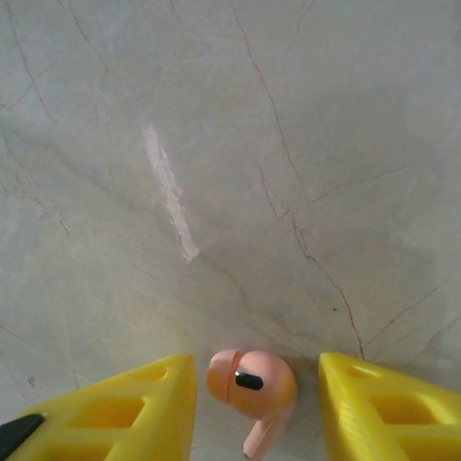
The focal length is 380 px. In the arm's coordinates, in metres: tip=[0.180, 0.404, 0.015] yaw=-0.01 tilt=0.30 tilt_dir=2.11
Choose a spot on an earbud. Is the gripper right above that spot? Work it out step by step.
Earbud: at (253, 381)
Where the gripper would land: (256, 374)
Gap right in the picture: about 0.001 m
Gap up in the picture: about 0.003 m
Picture right, in the arm's axes = (cos(yaw), sin(yaw)) = (cos(-0.01), sin(-0.01)) = (1.000, -0.010)
Picture up, in the arm's axes = (-sin(yaw), cos(yaw)) = (0.010, 1.000)
Move = gap right * picture right + gap up * picture up = 0.001 * (1.000, -0.010) + 0.003 * (0.010, 1.000) = (0.001, 0.003) m
Target = tip + move = (0.180, 0.404) + (0.001, 0.003) = (0.181, 0.407) m
Length of the move = sqrt(0.001^2 + 0.003^2) = 0.003 m
Lined up (within 0.02 m)? 0.003 < 0.02, so yes
